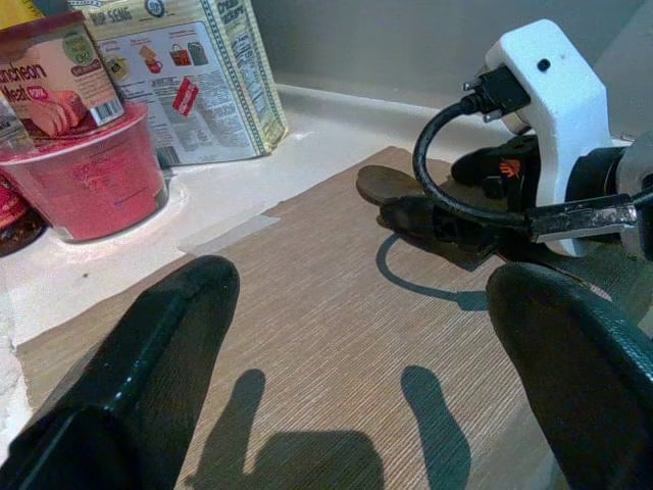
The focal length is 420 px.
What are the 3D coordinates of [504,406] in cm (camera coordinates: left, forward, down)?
(-7.5, 17.8, 7.3)

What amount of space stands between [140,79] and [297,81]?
0.188 metres

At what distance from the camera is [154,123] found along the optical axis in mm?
432

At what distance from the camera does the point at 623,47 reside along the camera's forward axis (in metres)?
0.242

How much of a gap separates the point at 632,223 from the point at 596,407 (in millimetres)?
113

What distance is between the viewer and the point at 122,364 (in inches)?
2.39

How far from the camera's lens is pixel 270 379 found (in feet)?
0.668

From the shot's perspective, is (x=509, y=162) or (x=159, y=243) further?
(x=159, y=243)

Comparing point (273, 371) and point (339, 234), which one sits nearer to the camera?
point (273, 371)

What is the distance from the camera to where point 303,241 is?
0.296 meters

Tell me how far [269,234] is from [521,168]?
0.588 ft

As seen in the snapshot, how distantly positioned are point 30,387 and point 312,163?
0.282 meters

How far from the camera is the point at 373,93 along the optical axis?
16.51 inches

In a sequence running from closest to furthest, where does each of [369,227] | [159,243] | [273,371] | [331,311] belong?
1. [273,371]
2. [331,311]
3. [369,227]
4. [159,243]

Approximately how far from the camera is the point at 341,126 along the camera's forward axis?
46.4 centimetres

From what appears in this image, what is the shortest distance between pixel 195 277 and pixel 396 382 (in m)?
0.137

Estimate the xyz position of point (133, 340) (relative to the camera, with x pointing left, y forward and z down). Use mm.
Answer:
(32, 65, 16)

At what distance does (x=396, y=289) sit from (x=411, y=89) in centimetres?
22.0

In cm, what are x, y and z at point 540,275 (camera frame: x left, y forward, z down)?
(-4.3, 8.6, 0.7)

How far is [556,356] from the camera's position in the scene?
0.248ft

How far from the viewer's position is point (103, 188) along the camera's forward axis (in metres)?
0.333

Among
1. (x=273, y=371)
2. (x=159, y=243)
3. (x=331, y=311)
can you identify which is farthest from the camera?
(x=159, y=243)
